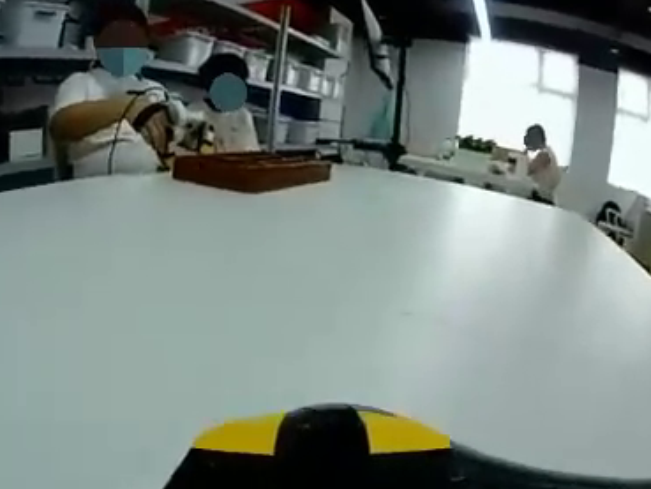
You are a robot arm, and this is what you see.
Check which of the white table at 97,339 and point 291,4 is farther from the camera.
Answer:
Point 291,4
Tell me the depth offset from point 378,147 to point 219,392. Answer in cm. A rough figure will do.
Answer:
Approx. -151 centimeters
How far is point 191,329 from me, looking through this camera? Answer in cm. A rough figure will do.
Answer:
Approx. 24 centimeters
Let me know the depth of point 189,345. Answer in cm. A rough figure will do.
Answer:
Approx. 22 centimeters
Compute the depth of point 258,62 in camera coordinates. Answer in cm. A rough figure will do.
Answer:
Approx. 291 centimeters
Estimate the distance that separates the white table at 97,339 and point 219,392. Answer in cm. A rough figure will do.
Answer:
Approx. 9 centimeters
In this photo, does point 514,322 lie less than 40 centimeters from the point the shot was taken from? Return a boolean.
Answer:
True
